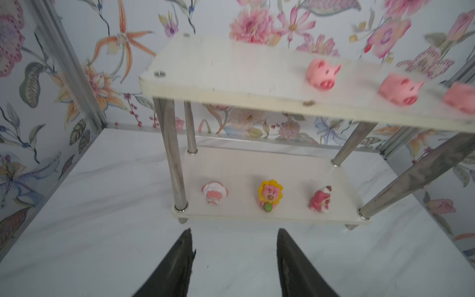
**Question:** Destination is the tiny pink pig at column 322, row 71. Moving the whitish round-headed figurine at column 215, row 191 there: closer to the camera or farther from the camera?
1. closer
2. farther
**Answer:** 1

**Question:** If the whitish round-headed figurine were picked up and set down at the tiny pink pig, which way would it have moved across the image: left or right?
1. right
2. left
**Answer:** 1

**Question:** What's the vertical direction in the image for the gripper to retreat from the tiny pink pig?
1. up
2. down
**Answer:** 2

